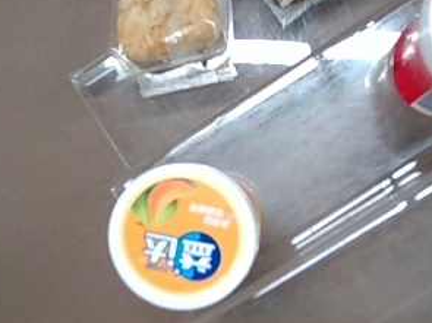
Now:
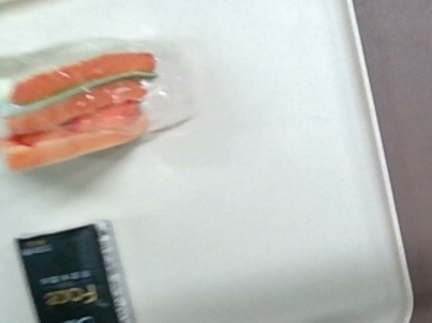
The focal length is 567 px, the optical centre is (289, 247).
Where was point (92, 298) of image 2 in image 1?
out of view
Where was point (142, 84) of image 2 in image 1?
out of view
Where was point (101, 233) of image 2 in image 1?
out of view
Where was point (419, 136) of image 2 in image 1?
out of view
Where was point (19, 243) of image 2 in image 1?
out of view
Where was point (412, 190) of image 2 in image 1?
out of view
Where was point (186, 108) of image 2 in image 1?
out of view
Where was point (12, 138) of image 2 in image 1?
out of view
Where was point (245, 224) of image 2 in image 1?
out of view
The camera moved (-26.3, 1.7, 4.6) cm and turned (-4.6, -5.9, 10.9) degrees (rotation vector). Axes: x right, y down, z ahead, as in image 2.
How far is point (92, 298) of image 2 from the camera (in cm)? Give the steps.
In image 1: out of view, so can't triangulate
Estimated depth ≈ 35.0 cm
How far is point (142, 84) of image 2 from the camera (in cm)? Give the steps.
In image 1: out of view, so can't triangulate
Estimated depth ≈ 34.5 cm
